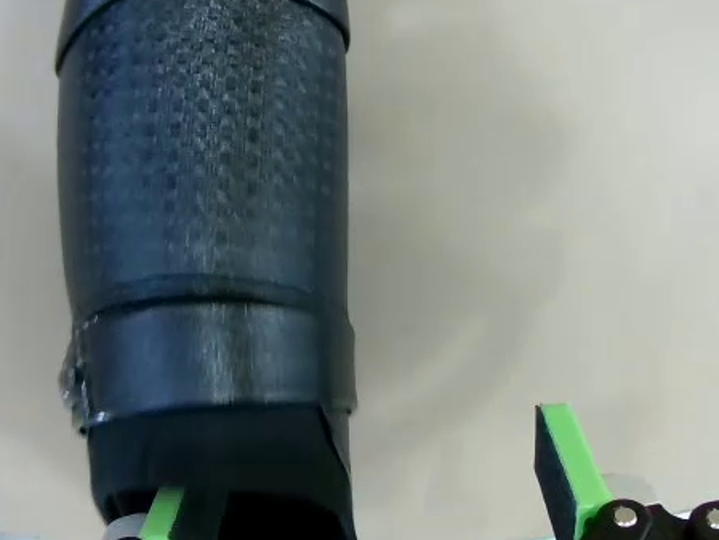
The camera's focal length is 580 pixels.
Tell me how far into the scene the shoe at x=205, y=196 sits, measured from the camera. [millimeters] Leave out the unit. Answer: 121
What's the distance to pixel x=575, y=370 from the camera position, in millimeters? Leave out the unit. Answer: 240
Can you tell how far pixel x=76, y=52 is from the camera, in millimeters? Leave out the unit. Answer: 128
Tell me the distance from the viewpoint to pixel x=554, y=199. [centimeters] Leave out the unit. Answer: 20.5
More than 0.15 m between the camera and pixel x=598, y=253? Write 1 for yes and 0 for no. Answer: 1
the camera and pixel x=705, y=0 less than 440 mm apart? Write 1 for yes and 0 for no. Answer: 1
